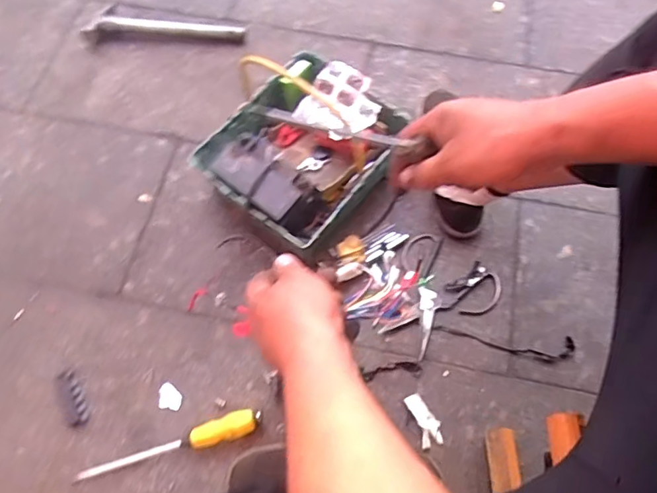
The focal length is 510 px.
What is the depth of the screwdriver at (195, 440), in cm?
68.3
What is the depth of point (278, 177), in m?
0.75
